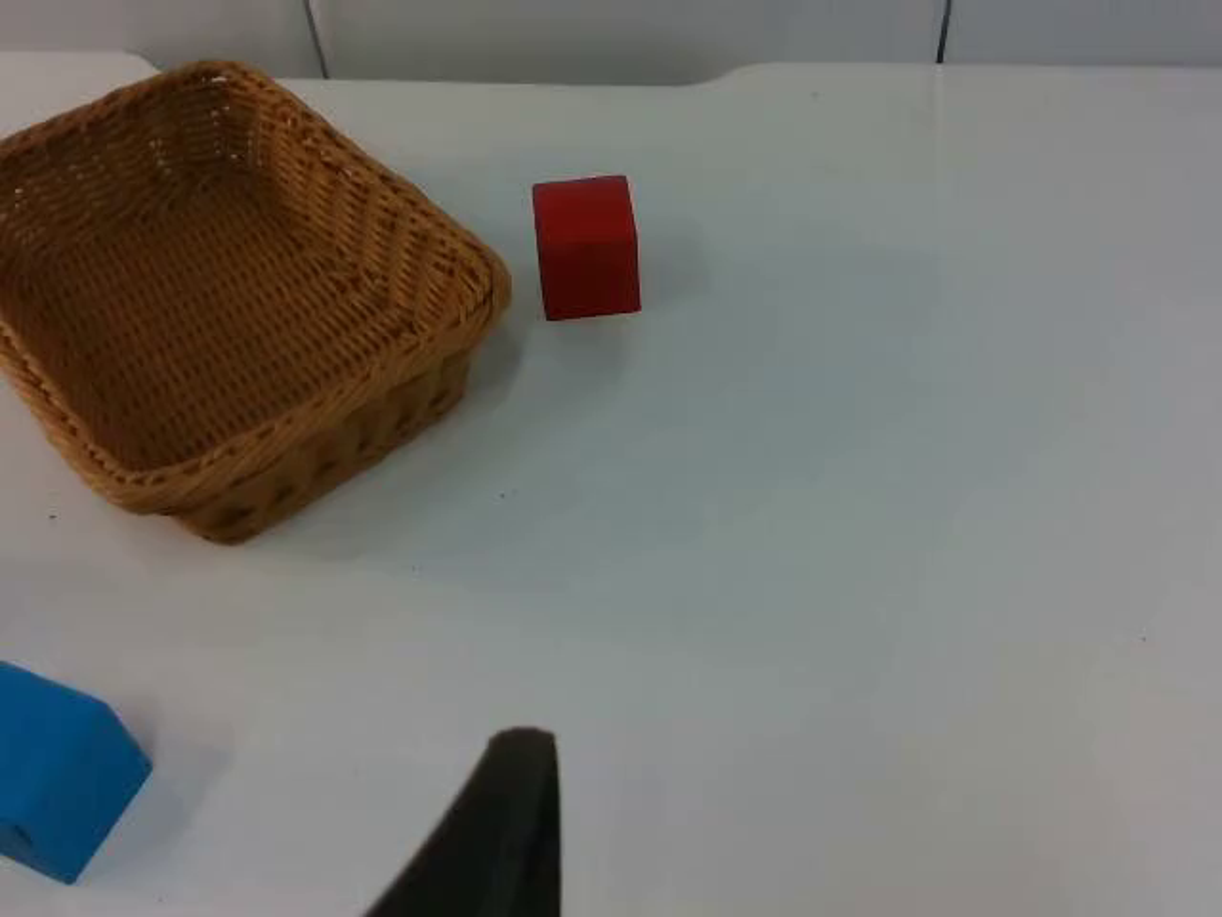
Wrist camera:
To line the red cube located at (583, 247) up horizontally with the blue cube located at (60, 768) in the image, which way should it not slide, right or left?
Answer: right
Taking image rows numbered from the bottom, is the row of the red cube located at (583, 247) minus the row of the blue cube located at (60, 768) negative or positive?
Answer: positive
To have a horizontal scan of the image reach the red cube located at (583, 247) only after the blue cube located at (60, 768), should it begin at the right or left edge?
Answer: left
